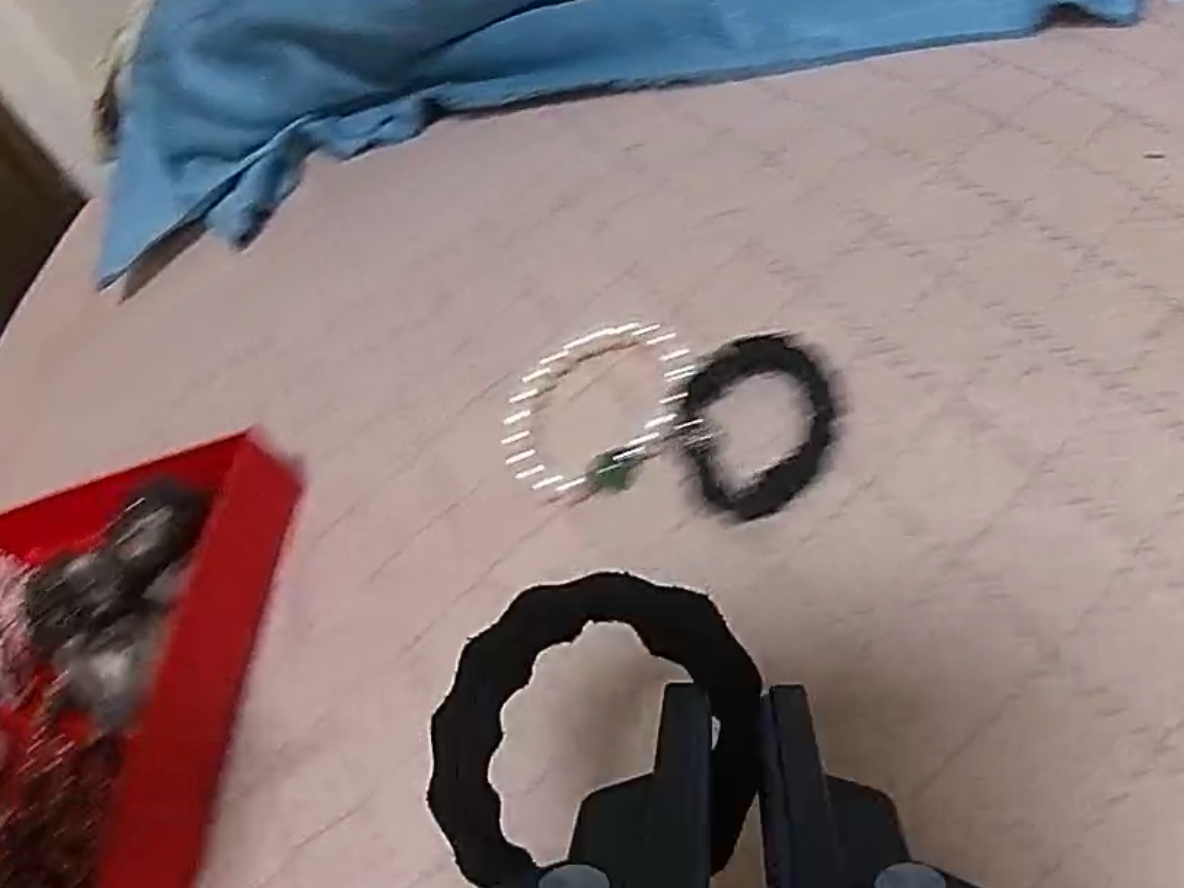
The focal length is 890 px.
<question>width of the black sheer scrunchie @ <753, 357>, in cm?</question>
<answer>4.6 centimeters.</answer>
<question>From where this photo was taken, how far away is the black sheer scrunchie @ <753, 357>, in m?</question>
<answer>0.267 meters.</answer>
